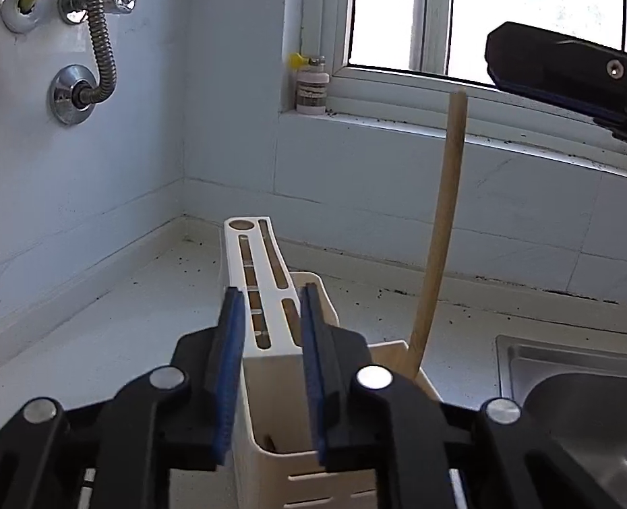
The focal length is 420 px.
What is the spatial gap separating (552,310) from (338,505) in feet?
1.571

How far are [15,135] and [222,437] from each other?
0.374 meters

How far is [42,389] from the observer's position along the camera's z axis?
316mm

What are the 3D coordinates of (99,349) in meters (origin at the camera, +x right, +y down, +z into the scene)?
(-0.220, 0.106, 0.385)

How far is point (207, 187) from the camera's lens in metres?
0.606

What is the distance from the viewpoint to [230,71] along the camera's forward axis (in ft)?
1.706

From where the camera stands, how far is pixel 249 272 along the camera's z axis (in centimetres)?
23.9

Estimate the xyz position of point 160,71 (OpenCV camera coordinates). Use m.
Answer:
(-0.201, -0.239, 0.480)

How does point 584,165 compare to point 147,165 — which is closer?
point 584,165

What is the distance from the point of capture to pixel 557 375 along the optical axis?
425mm

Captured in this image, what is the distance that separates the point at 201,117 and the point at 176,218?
162mm

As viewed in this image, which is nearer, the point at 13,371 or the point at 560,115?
the point at 13,371

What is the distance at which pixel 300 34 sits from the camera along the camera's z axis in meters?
0.523

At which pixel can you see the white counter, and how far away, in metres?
(94, 342), 0.392 metres

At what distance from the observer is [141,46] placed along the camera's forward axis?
0.431 meters

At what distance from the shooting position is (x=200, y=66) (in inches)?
20.79

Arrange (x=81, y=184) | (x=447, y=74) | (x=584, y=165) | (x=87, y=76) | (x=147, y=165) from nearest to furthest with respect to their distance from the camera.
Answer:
(x=87, y=76) < (x=81, y=184) < (x=584, y=165) < (x=147, y=165) < (x=447, y=74)

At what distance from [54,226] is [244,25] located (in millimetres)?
353
